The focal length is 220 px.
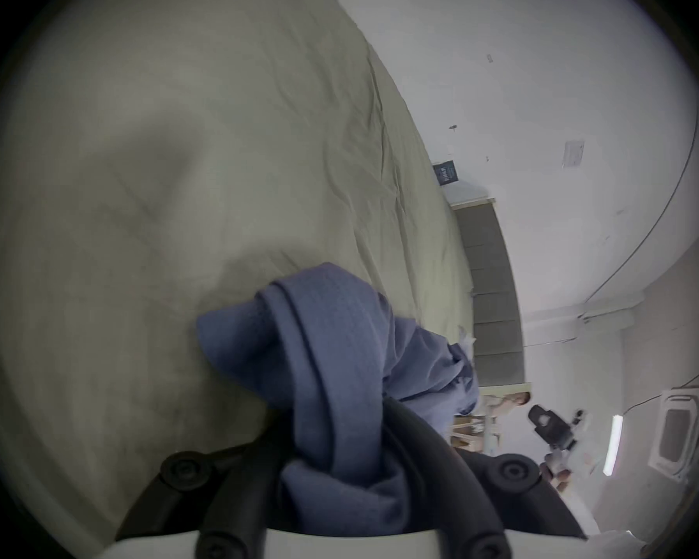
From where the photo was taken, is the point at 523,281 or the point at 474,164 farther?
the point at 523,281

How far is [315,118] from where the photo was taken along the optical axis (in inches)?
5.32

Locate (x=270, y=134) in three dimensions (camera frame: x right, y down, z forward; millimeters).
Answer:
(-42, -76, 97)

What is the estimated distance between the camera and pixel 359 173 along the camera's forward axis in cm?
18.0

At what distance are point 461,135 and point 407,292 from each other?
3.848ft

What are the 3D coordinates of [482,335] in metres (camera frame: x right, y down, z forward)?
(0.681, 0.285, 0.986)

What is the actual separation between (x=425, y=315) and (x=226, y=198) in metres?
0.279

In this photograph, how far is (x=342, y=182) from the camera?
0.500ft

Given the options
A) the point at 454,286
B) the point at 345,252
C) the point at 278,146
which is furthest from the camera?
the point at 454,286

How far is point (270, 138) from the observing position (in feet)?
0.317

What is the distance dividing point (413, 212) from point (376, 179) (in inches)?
5.09

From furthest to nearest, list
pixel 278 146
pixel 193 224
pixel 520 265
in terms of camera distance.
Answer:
pixel 520 265 > pixel 278 146 > pixel 193 224

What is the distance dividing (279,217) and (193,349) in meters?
0.067

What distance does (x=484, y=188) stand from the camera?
4.063 ft

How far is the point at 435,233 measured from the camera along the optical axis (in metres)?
0.478

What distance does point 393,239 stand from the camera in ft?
0.733

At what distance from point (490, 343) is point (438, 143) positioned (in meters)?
1.091

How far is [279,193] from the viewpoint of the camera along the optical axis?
0.099m

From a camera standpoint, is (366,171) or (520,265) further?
(520,265)

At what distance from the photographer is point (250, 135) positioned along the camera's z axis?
0.280ft

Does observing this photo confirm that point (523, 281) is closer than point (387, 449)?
No

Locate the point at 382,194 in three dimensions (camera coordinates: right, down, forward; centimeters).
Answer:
(3.4, -8.8, 21.9)

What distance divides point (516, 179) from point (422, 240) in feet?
4.542
